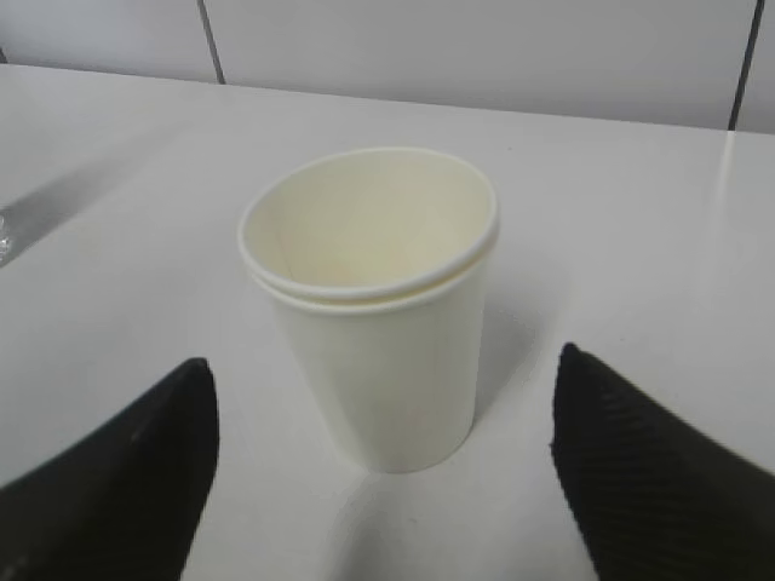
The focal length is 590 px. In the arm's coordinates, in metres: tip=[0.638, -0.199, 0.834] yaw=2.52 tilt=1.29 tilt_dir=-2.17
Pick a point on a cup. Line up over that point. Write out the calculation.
Cup: at (372, 304)
Spot straight below the gripper: (406, 567)
Offset right in the image ≈ -0.002 m
Offset up in the image ≈ 0.027 m
Image right, in the arm's axes = (cos(yaw), sin(yaw)) = (cos(2.52), sin(2.52)) = (-0.813, 0.582)
Image up, in the arm's axes = (-sin(yaw), cos(yaw)) = (-0.582, -0.813)
Move = offset right × image right + offset up × image up = -0.002 × (-0.813, 0.582) + 0.027 × (-0.582, -0.813) = (-0.014, -0.023) m
New position = tip + move = (0.638, -0.199) + (-0.014, -0.023) = (0.624, -0.222) m
Length of the move = √((-0.014)² + (-0.023)²) = 0.027 m
Lined up to begin with (within 0.02 m)? 0.027 ≥ 0.02, so no
